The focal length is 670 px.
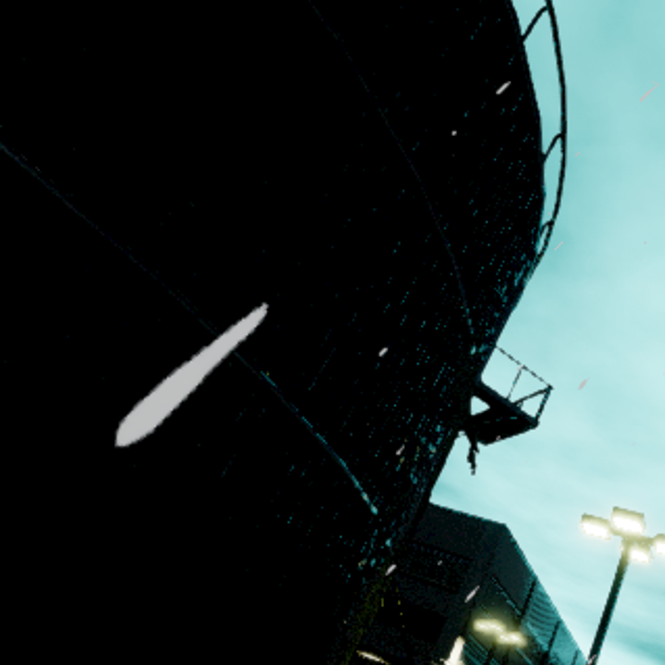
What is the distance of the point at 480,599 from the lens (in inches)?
1252

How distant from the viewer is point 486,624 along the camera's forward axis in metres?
30.1

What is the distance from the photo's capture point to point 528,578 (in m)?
37.4

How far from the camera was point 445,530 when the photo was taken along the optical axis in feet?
114

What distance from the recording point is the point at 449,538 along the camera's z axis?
34432 millimetres

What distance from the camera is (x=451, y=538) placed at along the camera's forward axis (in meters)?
34.4
